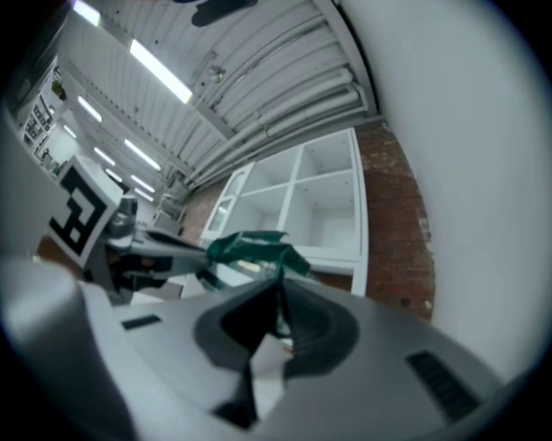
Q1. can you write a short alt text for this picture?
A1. a fisheye view from a gripper in a workshop-like room with a white cabinet, a brick wall and fluorescent lights.

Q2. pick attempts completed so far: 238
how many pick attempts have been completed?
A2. 238 pick attempts

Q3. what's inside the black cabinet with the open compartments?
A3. the cabinet is white, and its open compartments look empty.

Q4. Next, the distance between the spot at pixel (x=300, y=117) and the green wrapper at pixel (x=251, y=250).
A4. roughly 137.1 cm

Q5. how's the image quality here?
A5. it's a bit soft and blurry, with strong fisheye distortion and dark corners.

